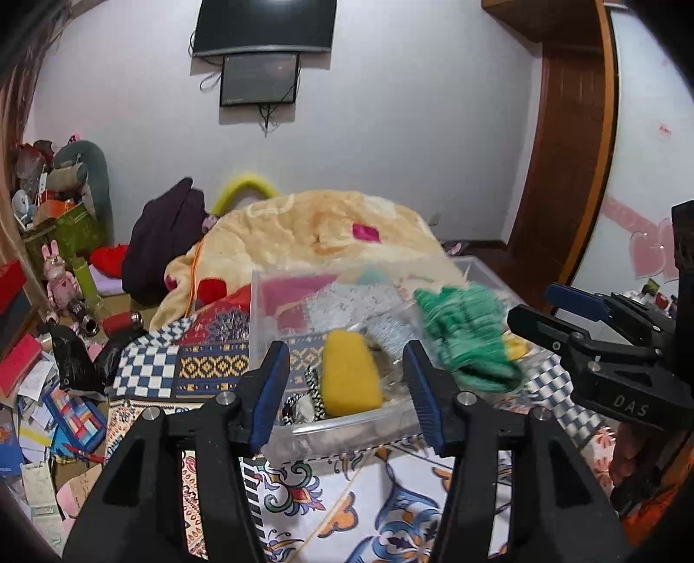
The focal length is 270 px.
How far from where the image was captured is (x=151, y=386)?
19.7 centimetres

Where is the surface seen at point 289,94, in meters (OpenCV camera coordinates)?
(-0.292, -0.936, 1.087)

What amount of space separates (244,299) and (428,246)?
0.573 metres

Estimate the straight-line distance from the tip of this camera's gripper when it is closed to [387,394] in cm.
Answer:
6.0

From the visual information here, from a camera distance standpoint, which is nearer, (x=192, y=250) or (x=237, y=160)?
(x=192, y=250)

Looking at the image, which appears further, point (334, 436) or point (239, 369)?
point (239, 369)

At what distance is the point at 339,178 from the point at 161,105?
116.0cm

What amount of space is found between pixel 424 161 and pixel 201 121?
1.379 meters

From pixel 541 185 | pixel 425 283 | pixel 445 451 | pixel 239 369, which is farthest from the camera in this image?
pixel 541 185

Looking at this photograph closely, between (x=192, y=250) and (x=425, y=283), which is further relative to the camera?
(x=192, y=250)

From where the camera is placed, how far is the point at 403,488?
5.92 inches

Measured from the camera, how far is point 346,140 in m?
1.378

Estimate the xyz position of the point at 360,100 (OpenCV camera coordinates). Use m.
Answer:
(0.075, -1.015, 1.259)

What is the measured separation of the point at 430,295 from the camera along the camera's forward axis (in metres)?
0.215

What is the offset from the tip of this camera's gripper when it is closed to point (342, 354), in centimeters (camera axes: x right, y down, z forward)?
(-0.3, 1.6, 4.6)

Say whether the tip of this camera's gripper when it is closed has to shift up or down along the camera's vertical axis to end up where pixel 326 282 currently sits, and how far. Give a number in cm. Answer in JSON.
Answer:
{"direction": "up", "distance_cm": 3.2}

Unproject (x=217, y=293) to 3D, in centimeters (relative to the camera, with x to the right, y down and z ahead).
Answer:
(-28.3, 3.1, 53.0)

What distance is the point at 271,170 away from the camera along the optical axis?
4.457 ft

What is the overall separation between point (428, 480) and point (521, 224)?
2.407m

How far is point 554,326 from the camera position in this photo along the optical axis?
116mm

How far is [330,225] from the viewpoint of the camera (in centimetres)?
73.6

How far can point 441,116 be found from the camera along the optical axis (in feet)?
4.655

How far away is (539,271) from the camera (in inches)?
70.34

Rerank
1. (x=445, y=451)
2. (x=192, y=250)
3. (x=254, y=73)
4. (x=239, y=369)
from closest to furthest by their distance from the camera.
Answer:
(x=445, y=451) → (x=239, y=369) → (x=192, y=250) → (x=254, y=73)

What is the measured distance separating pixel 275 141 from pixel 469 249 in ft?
5.656

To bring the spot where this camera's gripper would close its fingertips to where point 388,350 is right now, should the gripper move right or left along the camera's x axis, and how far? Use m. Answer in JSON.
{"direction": "right", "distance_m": 0.029}

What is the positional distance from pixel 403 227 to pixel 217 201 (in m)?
1.101
